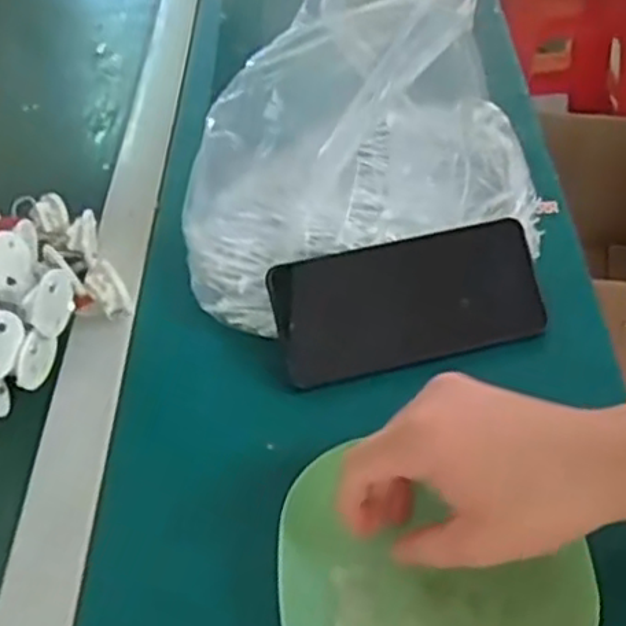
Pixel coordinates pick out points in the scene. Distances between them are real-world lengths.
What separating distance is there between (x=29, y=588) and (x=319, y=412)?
0.176m

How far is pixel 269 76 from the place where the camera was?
56.9cm

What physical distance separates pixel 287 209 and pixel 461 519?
275mm

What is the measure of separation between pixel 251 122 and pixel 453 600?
0.345 meters

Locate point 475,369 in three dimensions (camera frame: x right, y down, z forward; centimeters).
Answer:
(9.8, 3.4, 47.4)

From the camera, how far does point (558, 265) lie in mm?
511

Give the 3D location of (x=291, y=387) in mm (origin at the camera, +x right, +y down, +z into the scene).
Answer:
(-12, 45, 478)

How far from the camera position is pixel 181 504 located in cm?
44.2

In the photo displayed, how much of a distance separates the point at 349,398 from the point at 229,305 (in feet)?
0.328

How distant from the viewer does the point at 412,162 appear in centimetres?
55.0

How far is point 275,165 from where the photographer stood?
0.563 m

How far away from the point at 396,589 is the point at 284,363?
6.22 inches

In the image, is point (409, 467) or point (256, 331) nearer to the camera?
point (409, 467)

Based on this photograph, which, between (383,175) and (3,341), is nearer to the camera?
(3,341)

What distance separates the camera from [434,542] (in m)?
0.345

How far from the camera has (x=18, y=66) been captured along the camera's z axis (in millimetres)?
1200

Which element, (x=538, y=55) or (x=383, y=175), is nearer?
(x=383, y=175)

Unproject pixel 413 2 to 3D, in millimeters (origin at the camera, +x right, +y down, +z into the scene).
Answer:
(69, -208, 544)

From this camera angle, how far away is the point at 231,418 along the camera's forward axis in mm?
475

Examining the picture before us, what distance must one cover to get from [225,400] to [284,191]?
15.7 centimetres

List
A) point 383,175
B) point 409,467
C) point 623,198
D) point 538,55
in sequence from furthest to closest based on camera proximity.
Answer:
point 538,55
point 623,198
point 383,175
point 409,467

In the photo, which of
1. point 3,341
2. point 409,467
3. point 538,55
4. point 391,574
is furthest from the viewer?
point 538,55

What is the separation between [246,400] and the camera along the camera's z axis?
0.481 metres
